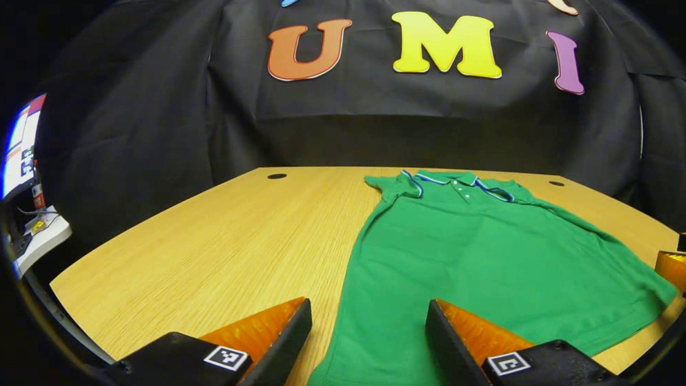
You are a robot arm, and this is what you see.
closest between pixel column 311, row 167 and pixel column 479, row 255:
pixel column 479, row 255
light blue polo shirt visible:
NO
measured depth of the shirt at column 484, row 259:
20 cm
